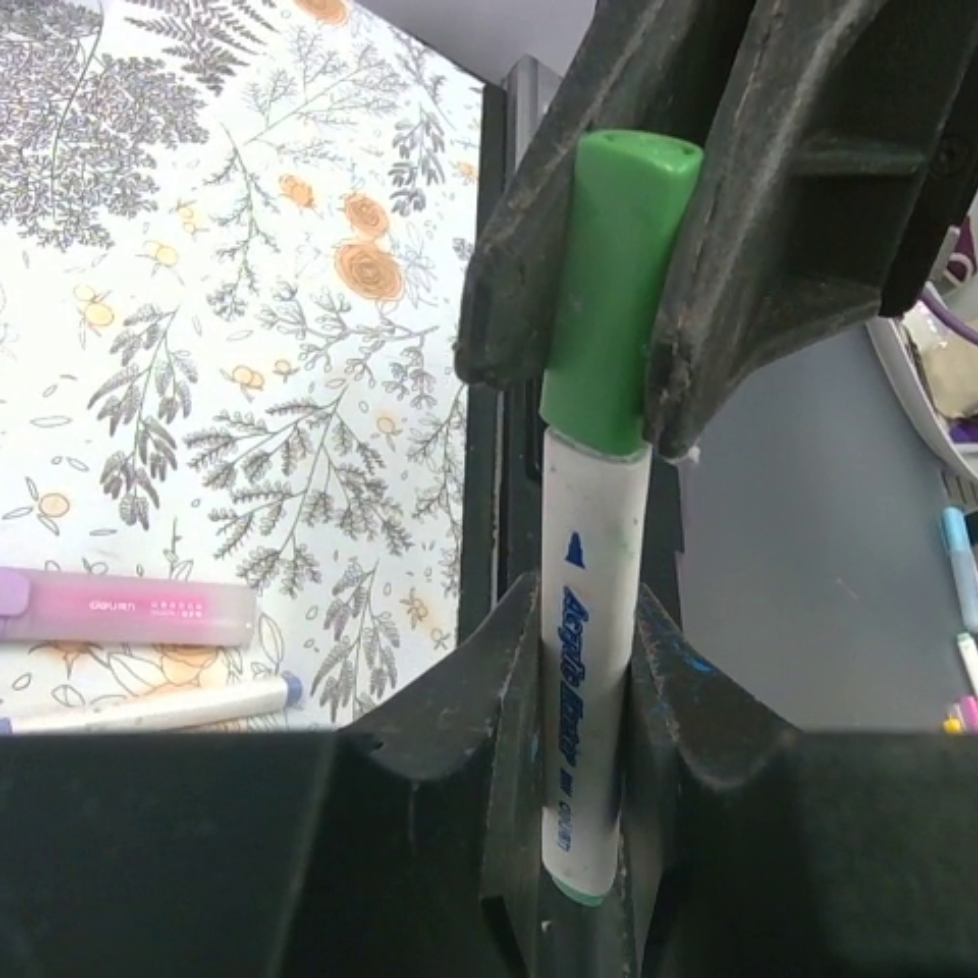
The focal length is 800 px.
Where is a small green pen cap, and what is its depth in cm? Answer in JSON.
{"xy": [636, 178], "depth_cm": 7.2}
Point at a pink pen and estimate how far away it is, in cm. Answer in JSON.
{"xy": [3, 602], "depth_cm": 25.1}
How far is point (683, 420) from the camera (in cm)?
7.2
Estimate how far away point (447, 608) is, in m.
0.373
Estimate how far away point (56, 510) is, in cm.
28.7
